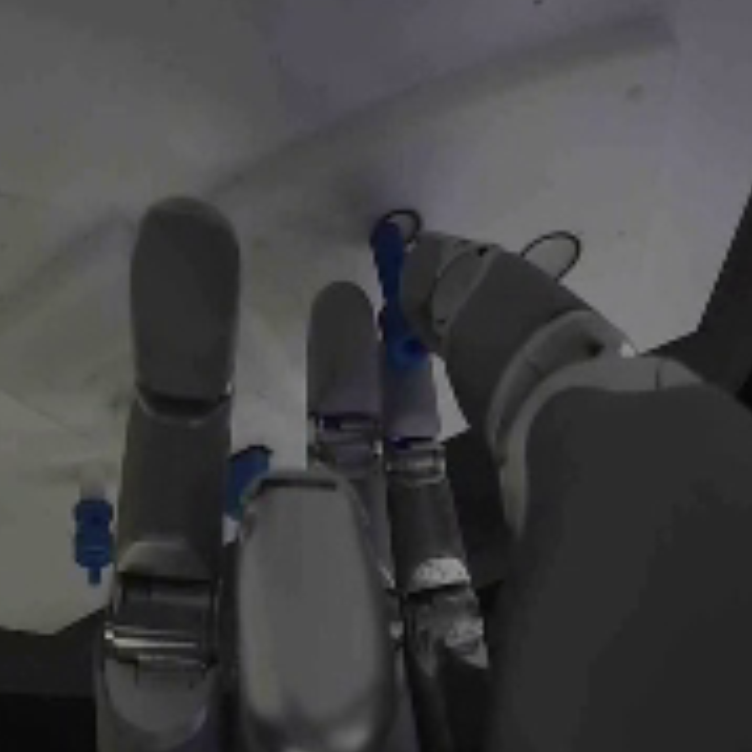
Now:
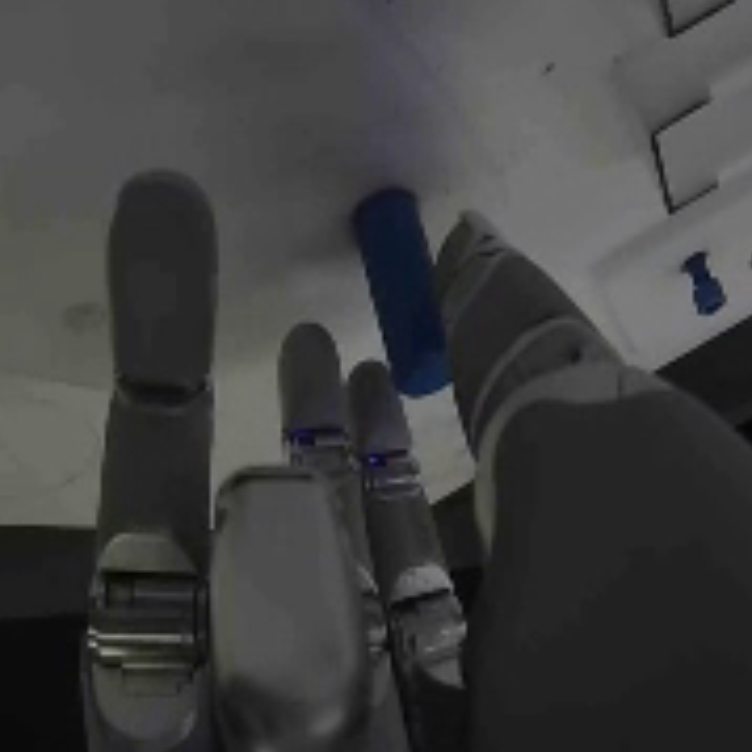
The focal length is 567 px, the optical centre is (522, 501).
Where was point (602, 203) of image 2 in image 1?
[162, 30]
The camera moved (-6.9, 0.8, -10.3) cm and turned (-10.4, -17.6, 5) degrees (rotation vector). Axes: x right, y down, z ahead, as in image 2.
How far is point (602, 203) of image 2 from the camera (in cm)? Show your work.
Same point in image 1: (162, 30)
Lens distortion: too large to triangulate
Depth ≈ 17.6 cm
